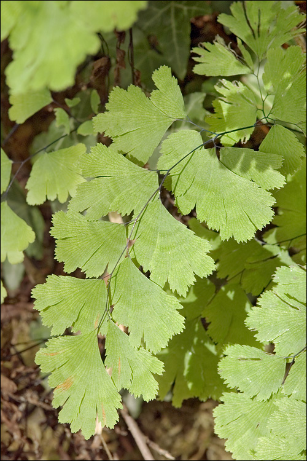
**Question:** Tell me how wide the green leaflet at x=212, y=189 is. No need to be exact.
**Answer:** 2cm

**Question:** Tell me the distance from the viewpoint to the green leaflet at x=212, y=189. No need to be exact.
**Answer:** 11cm

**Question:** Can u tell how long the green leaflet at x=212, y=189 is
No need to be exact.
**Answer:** 3cm

